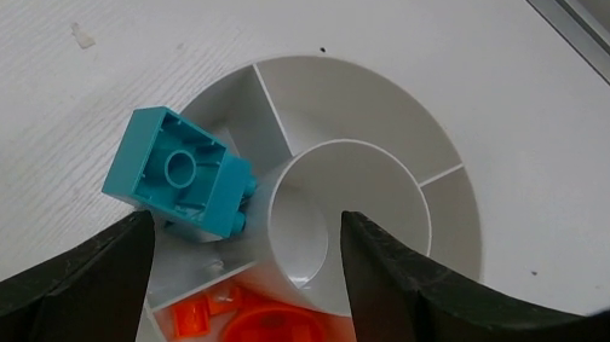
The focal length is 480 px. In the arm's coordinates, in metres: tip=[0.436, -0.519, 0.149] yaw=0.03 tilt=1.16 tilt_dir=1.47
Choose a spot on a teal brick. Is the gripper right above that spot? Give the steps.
Teal brick: at (180, 173)
Spot straight below the gripper: (227, 231)
Gap right in the picture: about -0.018 m
Gap up in the picture: about 0.019 m
Picture right, in the arm's axes = (cos(yaw), sin(yaw)) = (cos(0.03), sin(0.03)) = (1.000, 0.030)
Picture up, in the arm's axes = (-sin(yaw), cos(yaw)) = (-0.030, 1.000)
Move = gap right * picture right + gap up * picture up = -0.018 * (1.000, 0.030) + 0.019 * (-0.030, 1.000) = (-0.019, 0.018) m
Target = tip + move = (0.436, -0.519) + (-0.019, 0.018) = (0.417, -0.501) m
Length of the move = sqrt((-0.019)^2 + 0.018^2) = 0.026 m
Lined up (within 0.02 m)? 0.026 >= 0.02, so no
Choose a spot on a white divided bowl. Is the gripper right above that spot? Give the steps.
White divided bowl: at (356, 97)
Spot straight below the gripper: (227, 231)
Gap right in the picture: about 0.062 m
Gap up in the picture: about 0.064 m
Picture right, in the arm's axes = (cos(yaw), sin(yaw)) = (cos(0.03), sin(0.03)) = (1.000, 0.030)
Picture up, in the arm's axes = (-sin(yaw), cos(yaw)) = (-0.030, 1.000)
Move = gap right * picture right + gap up * picture up = 0.062 * (1.000, 0.030) + 0.064 * (-0.030, 1.000) = (0.060, 0.066) m
Target = tip + move = (0.436, -0.519) + (0.060, 0.066) = (0.496, -0.453) m
Length of the move = sqrt(0.060^2 + 0.066^2) = 0.089 m
Lined up (within 0.02 m)? 0.089 >= 0.02, so no
